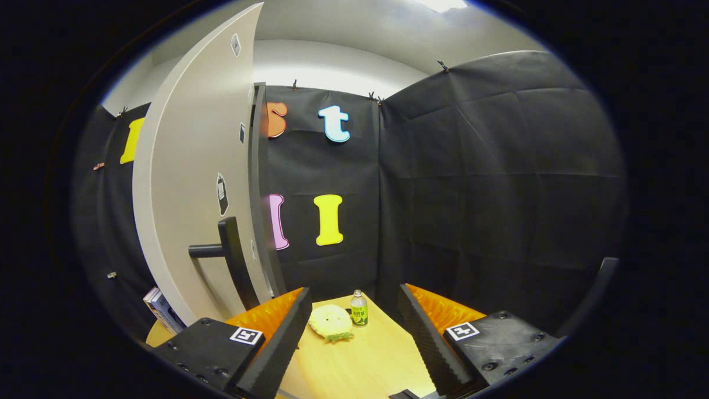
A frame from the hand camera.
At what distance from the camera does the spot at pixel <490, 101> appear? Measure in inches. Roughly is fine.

It's roughly 20 in from the lens.

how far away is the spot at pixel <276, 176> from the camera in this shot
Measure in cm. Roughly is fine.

It's 92 cm away.

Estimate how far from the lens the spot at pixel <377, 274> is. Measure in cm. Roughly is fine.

123 cm from the camera.

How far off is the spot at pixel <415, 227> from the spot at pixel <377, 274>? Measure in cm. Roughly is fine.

About 52 cm apart.

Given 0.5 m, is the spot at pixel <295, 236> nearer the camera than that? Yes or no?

No.

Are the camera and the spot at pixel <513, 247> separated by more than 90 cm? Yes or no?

No.

